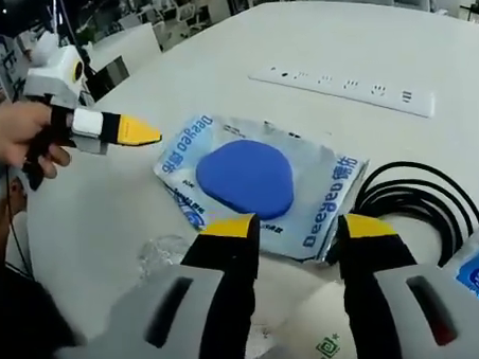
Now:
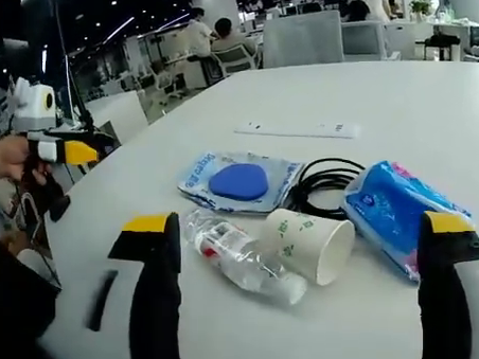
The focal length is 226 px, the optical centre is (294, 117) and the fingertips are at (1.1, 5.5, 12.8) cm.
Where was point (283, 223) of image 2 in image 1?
[329, 340]
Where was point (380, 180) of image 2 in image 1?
out of view
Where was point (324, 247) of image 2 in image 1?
out of view
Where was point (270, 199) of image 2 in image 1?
[299, 230]
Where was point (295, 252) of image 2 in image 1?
out of view
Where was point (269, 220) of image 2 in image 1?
[304, 317]
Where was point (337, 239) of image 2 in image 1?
out of view
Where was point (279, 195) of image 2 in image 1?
[318, 226]
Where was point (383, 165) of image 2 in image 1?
out of view
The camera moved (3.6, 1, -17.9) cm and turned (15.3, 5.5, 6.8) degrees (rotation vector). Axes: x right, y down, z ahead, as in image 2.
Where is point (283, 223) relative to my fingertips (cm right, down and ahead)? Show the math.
Same point in image 1: (329, 340)
Lens distortion: too large to triangulate
Estimated depth ≈ 21.6 cm
Right of the camera ≈ -1.2 cm
Down from the camera ≈ 11.1 cm
From the fingertips = (right, down, depth) - fingertips = (-1.2, 11.1, 21.6) - (1.1, 5.5, 12.8) = (-2.3, 5.6, 8.8) cm
Between the fingers? no
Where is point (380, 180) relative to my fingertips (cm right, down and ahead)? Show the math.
Same point in image 1: out of view, so can't triangulate
Estimated depth ≈ 23.2 cm
Right of the camera ≈ 9.6 cm
Down from the camera ≈ 7.1 cm
From the fingertips = (right, down, depth) - fingertips = (9.6, 7.1, 23.2) - (1.1, 5.5, 12.8) = (8.5, 1.6, 10.4) cm
Between the fingers? no
